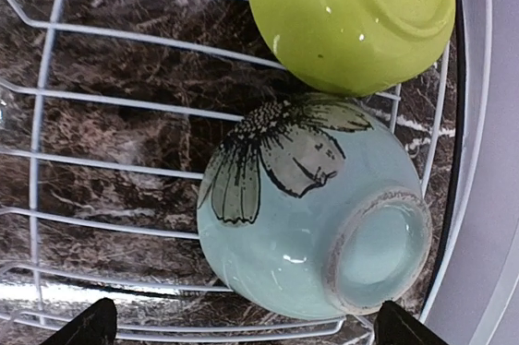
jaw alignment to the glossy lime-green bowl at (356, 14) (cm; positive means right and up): (4, 9)
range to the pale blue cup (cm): 11
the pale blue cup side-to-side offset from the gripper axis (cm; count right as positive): 2
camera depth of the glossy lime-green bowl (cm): 11
